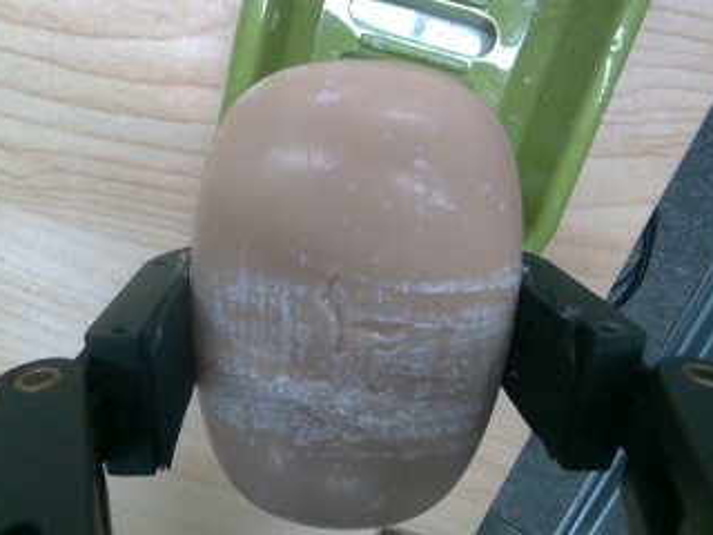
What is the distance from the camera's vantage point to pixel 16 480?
48 mm

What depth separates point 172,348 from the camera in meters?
0.07

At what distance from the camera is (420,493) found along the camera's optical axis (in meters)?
0.08

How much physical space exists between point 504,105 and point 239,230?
10.2 cm

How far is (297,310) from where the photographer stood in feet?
0.24

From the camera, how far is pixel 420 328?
0.07 meters

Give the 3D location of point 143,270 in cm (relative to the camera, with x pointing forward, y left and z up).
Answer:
(8.3, 3.8, -0.1)

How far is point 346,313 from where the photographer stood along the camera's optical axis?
0.07m

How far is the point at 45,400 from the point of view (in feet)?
0.19

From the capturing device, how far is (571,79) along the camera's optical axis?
13.1cm

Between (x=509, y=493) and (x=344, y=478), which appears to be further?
(x=509, y=493)

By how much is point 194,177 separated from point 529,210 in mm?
103

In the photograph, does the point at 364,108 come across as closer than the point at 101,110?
Yes

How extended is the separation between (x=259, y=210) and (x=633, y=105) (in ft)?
0.47

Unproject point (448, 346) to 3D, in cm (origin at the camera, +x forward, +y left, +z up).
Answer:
(7.7, -1.4, -1.2)

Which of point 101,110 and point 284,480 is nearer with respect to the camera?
point 284,480

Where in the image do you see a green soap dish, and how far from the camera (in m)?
(558,101), 0.134 m

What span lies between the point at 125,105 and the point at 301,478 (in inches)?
5.03
